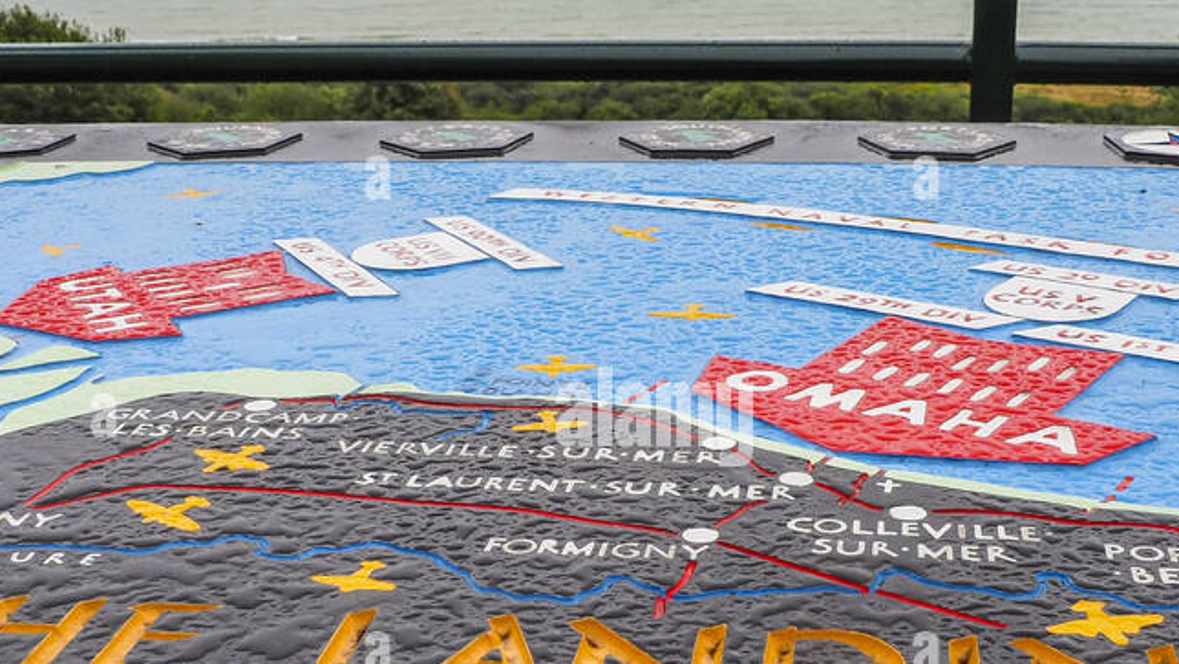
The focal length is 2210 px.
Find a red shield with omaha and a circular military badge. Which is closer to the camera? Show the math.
Red shield with omaha: pixel (929, 396), depth ≈ 118.2 cm
Circular military badge: pixel (456, 139), depth ≈ 174.1 cm
Compare the depths: 118.2 < 174.1
Answer: red shield with omaha
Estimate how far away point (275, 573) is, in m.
1.010
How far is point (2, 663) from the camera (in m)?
0.944
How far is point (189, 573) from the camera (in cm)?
100.9
